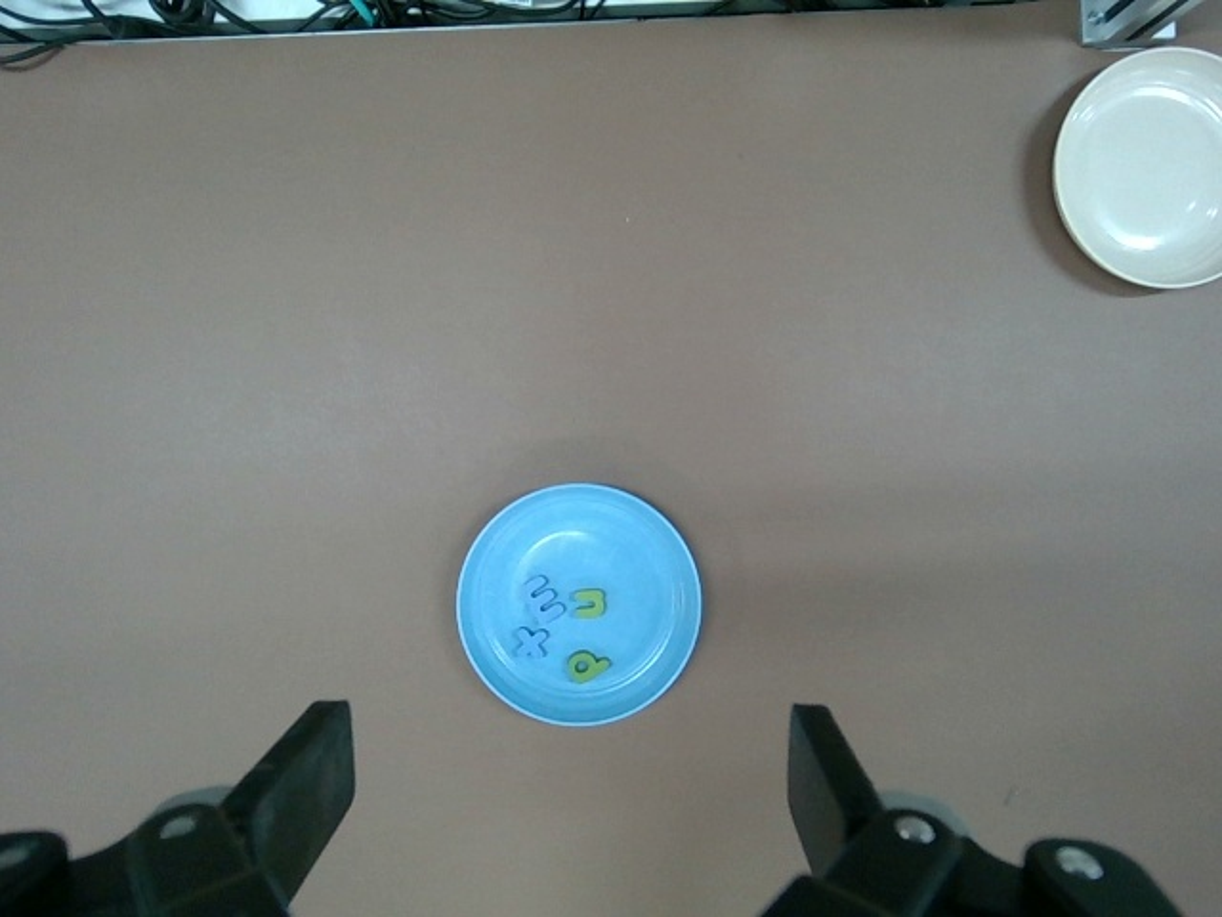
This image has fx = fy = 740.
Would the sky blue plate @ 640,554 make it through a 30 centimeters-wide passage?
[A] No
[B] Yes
B

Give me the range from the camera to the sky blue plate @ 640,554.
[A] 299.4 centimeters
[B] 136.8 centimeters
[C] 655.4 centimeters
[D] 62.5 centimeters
D

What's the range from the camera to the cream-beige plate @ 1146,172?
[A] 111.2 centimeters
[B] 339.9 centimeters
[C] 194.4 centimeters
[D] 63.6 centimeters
D

